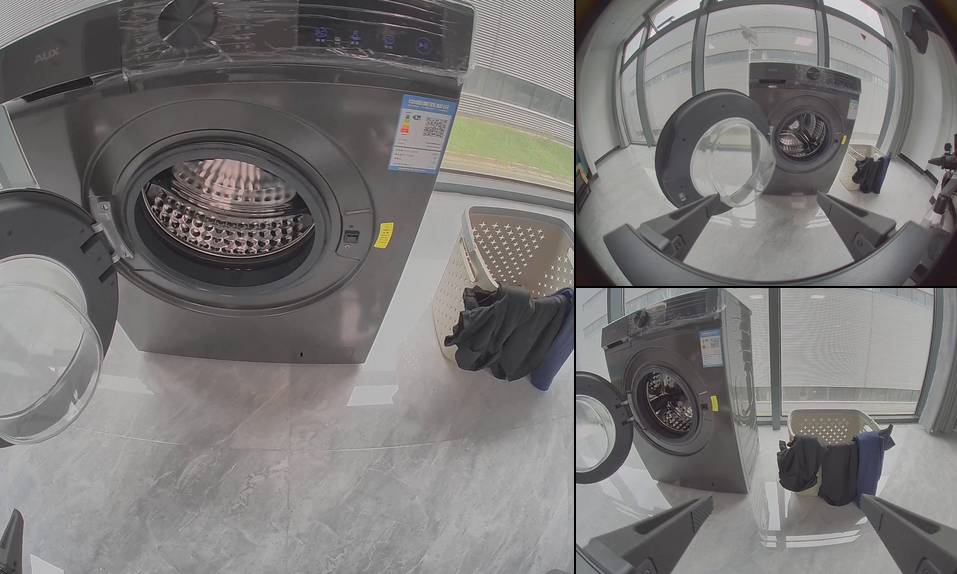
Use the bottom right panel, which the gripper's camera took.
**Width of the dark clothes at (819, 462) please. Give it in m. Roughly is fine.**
0.16 m wide.

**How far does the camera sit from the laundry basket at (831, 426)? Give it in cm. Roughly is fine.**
Close to 80 cm.

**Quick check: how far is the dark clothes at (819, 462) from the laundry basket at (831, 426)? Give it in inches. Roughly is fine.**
Around 12 in.

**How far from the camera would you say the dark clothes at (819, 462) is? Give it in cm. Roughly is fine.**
It's 55 cm away.

